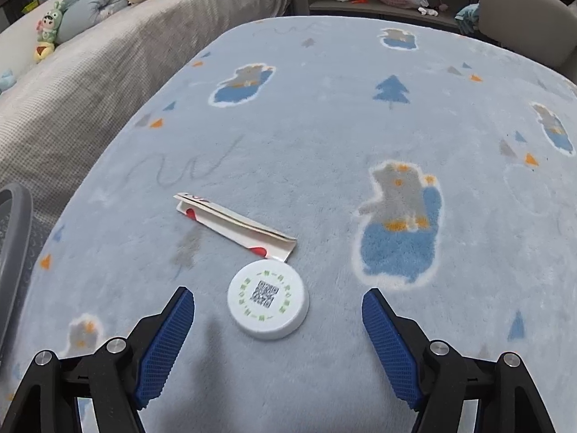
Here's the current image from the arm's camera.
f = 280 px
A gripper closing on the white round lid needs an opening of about 3.7 centimetres.
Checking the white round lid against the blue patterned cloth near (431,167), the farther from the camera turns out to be the blue patterned cloth.
